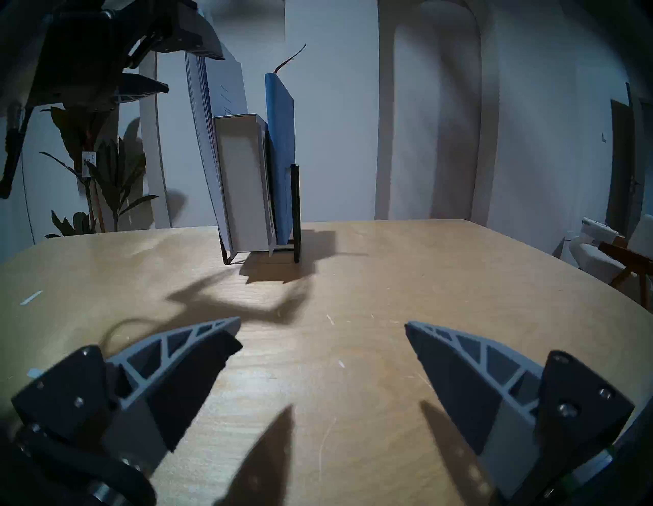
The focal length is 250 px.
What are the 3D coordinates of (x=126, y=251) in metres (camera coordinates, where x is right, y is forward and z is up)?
(-0.369, 0.427, 0.001)

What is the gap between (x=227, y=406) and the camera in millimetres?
147

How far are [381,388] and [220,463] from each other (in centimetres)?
10.8

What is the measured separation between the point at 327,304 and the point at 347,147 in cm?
124.9

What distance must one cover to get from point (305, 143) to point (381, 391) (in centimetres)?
134.1

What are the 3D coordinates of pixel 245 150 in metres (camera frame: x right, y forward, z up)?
(-0.079, 0.245, 0.104)

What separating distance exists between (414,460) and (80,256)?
1.988ft

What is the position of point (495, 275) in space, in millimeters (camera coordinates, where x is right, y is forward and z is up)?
(237, 319, -32)

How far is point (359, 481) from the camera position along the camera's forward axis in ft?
0.345

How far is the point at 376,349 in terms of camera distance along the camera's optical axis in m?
0.198

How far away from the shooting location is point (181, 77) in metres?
1.278

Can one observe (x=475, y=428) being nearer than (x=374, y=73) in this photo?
Yes

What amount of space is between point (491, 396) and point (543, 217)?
220.4 cm

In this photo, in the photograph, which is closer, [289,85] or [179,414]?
[179,414]

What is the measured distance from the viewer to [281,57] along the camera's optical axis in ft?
4.256

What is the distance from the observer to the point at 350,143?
132.8 centimetres

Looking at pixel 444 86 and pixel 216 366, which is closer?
pixel 216 366

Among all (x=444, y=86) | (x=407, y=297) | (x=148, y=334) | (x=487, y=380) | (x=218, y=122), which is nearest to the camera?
(x=487, y=380)

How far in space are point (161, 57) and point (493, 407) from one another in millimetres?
1958

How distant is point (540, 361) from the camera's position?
0.168 meters

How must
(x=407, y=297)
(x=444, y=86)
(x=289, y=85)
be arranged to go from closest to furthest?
(x=407, y=297), (x=289, y=85), (x=444, y=86)

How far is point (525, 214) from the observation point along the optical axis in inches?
61.63

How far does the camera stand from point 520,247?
1.398 feet
